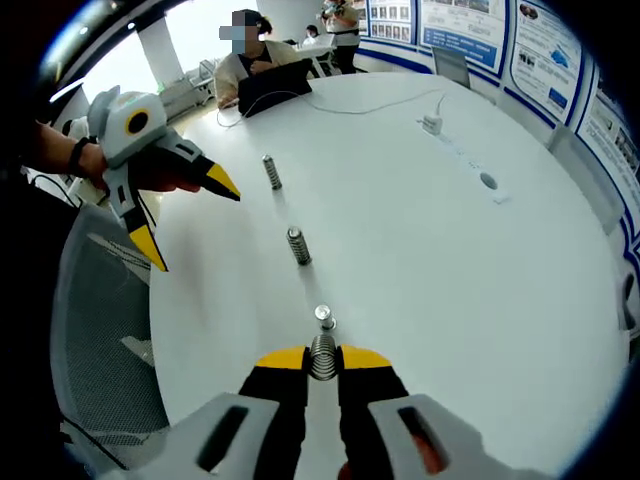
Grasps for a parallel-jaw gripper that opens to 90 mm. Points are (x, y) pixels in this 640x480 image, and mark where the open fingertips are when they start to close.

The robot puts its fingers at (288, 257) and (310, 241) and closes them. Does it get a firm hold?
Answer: Yes

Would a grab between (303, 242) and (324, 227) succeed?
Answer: No

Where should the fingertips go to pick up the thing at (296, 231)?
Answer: [[282, 256], [316, 242]]

